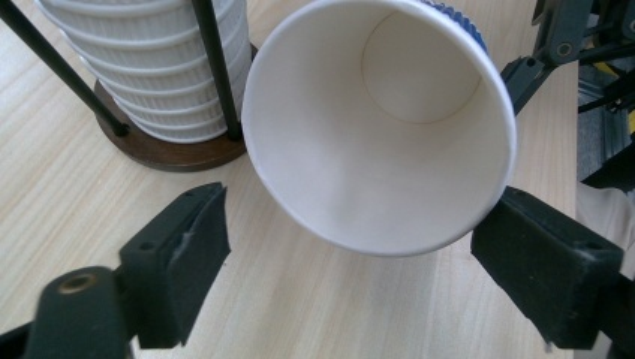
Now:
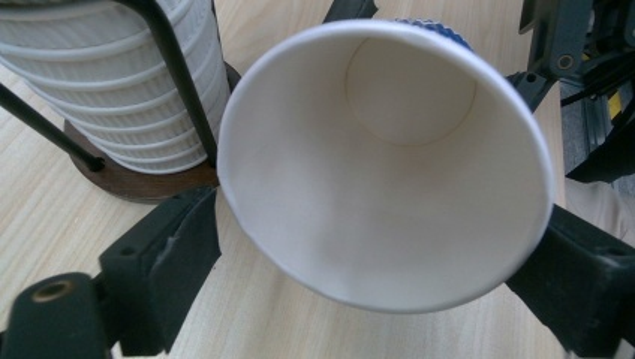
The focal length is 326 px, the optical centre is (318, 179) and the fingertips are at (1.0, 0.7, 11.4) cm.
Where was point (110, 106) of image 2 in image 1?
[142, 67]
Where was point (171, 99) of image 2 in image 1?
[200, 65]
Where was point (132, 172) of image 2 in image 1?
[154, 139]
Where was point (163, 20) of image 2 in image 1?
out of view
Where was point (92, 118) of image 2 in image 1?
[123, 78]
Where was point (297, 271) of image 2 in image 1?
[314, 226]
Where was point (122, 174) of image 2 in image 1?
[145, 140]
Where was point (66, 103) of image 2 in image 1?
[100, 61]
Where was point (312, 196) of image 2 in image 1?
[328, 164]
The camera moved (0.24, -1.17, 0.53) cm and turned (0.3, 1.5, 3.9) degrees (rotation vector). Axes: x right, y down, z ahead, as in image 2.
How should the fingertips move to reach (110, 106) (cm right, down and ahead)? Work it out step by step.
Same point in image 1: (142, 67)
Lens distortion: small
Without the rotation = (142, 67) rotated by (-0.3, -1.5, -3.9) degrees = (124, 80)
Disparity in y = 80 - 106 = -26 px
Pixels from centre = 80 - 179 = -99 px
Depth = (focal length * move down - pixels from centre * move ahead) / disparity = (326 * (-1.17) - (-99) * 0.53) / (-26) = (-381.42 - (-52.47)) / (-26) = -328.95 / (-26) = 12.7 cm
Right of the camera = (x - centre x) * depth / focal length = (110 - 318) * 12.7 / 326 = -8.1 cm
Down from the camera = (y - centre y) * depth / focal length = (106 - 179) * 12.7 / 326 = -2.8 cm
Offset = (right, down, depth) - fingertips = (-8.1, -2.8, 12.7) - (1.0, 0.7, 11.4) = (-9.1, -3.5, 1.3) cm
Between the fingers? no
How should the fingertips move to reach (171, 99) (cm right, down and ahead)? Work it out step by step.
Same point in image 1: (200, 65)
Lens distortion: small
Without the rotation = (200, 65) rotated by (-0.3, -1.5, -3.9) degrees = (183, 74)
Disparity in y = 74 - 99 = -25 px
Pixels from centre = 74 - 179 = -105 px
Depth = (focal length * move down - pixels from centre * move ahead) / disparity = (326 * (-1.17) - (-105) * 0.53) / (-25) = (-381.42 - (-55.65)) / (-25) = -325.77 / (-25) = 13.0 cm
Right of the camera = (x - centre x) * depth / focal length = (171 - 318) * 13.0 / 326 = -5.9 cm
Down from the camera = (y - centre y) * depth / focal length = (99 - 179) * 13.0 / 326 = -3.2 cm
Offset = (right, down, depth) - fingertips = (-5.9, -3.2, 13.0) - (1.0, 0.7, 11.4) = (-6.9, -3.9, 1.6) cm
Between the fingers? no
